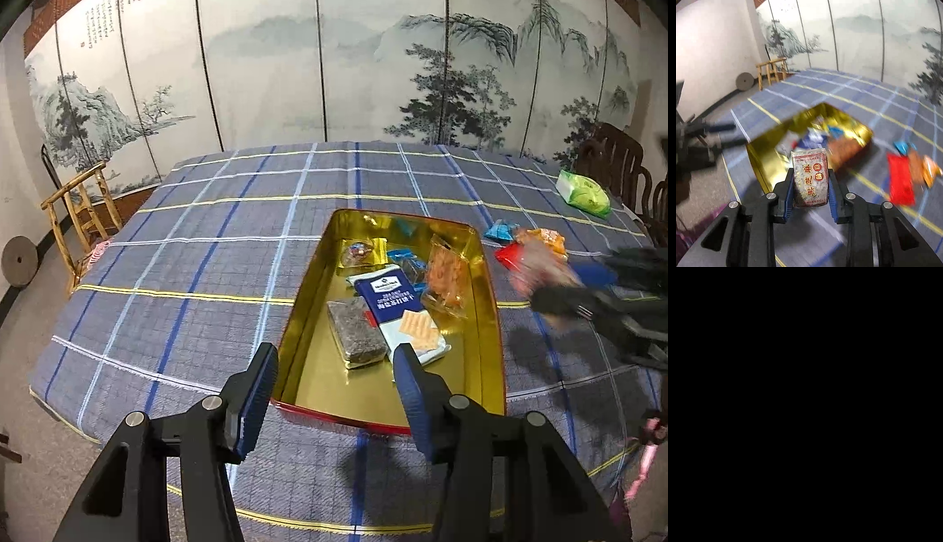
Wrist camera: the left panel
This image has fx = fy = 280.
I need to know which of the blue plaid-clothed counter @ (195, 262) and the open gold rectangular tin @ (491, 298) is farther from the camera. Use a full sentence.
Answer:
Ranking the blue plaid-clothed counter @ (195, 262) and the open gold rectangular tin @ (491, 298) by depth, the farther comes out as the blue plaid-clothed counter.
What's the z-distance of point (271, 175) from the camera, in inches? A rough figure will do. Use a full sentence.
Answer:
The estimated depth of point (271, 175) from the camera is 21 in.
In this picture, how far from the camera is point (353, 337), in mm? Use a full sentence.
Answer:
Measured from the camera, point (353, 337) is 228 mm away.
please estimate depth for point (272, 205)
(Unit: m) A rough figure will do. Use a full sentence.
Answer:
The estimated depth of point (272, 205) from the camera is 0.44 m.
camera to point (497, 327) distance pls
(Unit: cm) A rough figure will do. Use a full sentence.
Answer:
The depth of point (497, 327) is 20 cm.
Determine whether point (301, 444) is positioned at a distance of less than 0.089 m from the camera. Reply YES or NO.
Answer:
NO
